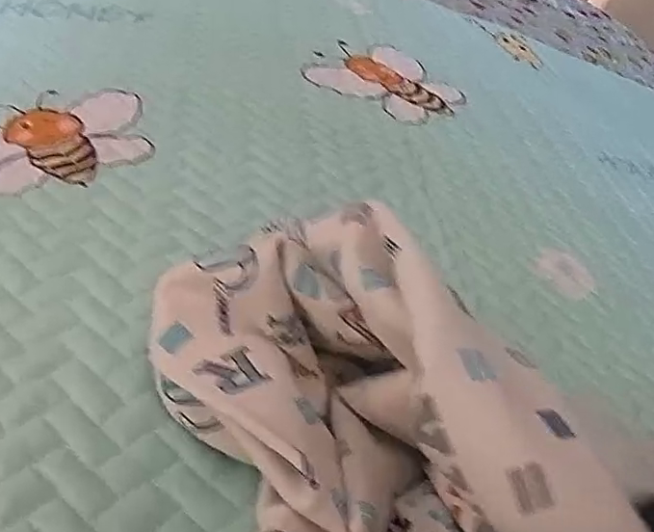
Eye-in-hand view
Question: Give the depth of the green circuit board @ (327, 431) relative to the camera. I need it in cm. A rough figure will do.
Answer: green circuit board not found

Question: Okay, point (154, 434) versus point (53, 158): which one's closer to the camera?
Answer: point (154, 434)

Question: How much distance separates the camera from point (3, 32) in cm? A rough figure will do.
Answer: 48

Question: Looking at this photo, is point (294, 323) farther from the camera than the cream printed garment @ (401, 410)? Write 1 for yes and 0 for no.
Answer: 1

